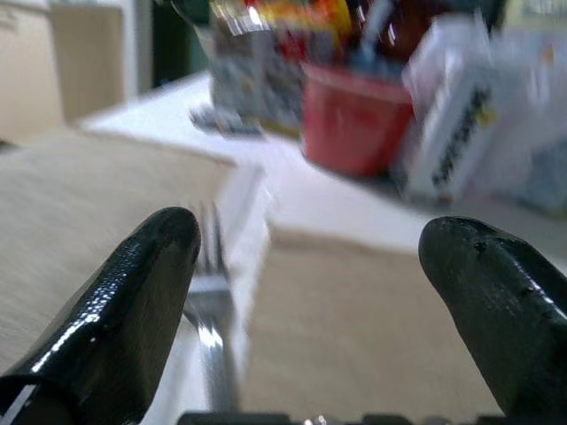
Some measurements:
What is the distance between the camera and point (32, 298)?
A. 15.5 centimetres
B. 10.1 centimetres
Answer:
A
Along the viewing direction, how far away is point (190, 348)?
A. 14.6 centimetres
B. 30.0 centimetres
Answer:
A
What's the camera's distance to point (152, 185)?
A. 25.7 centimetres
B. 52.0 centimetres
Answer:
A
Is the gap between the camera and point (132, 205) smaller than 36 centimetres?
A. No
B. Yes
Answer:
B
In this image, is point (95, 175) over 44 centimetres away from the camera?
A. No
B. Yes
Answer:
A
